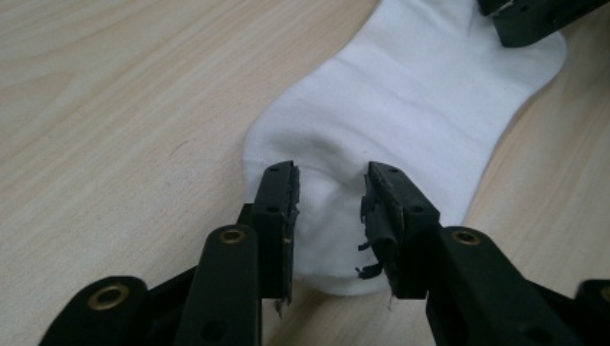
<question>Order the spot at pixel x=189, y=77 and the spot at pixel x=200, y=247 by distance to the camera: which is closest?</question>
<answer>The spot at pixel x=200, y=247.</answer>
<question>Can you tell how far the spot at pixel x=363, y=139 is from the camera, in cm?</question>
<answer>11.5 cm.</answer>
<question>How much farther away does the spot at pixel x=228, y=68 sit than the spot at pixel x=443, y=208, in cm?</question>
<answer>3.5 cm.</answer>
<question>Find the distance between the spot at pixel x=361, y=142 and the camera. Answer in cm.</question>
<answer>11.4 cm.</answer>
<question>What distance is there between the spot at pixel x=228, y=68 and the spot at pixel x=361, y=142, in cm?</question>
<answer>7.4 cm.</answer>
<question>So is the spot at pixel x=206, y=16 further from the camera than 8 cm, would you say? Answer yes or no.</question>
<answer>Yes.</answer>
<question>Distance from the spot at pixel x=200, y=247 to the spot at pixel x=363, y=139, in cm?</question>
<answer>7.1 cm.</answer>
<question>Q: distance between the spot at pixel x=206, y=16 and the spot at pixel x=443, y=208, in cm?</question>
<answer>14.1 cm.</answer>
